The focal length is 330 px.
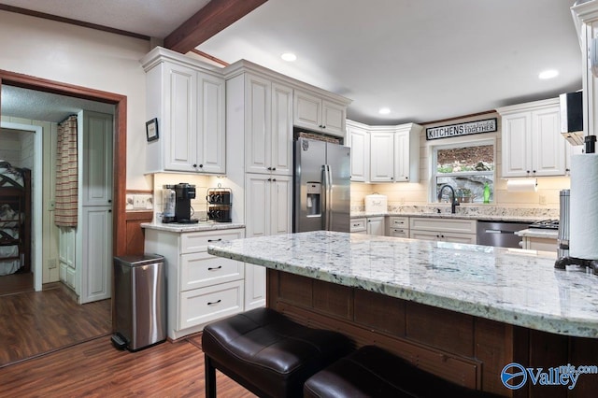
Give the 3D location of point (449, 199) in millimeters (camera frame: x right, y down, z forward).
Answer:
(2430, 8, 5258)

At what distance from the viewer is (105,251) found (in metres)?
3.81

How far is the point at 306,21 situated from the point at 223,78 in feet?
3.43

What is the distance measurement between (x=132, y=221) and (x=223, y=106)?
1.36 meters

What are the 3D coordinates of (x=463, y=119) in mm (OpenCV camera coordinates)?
(2551, -1236, 5051)

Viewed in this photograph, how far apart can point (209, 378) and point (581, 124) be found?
2579 mm

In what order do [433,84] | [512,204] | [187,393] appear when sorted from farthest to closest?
[512,204] → [433,84] → [187,393]

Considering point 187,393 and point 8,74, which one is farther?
point 8,74

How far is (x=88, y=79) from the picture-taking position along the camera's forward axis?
267cm

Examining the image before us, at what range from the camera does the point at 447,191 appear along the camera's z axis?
529 centimetres

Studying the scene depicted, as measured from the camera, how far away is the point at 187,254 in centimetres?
261

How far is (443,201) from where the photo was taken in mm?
5316

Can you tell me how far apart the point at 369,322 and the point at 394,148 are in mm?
4521

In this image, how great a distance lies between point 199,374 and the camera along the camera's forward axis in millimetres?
2145

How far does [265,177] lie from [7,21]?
7.29ft

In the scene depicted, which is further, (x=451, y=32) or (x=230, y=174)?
(x=230, y=174)

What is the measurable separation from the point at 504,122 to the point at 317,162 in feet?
8.95

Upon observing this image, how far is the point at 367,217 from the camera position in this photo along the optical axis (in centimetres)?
480

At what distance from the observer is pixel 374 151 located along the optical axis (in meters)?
5.32

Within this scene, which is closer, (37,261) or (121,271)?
(121,271)

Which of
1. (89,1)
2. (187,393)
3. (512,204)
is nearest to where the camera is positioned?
(187,393)

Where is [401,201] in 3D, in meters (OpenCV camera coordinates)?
(1.78, 0.04, 5.67)

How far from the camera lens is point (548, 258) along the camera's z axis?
118cm
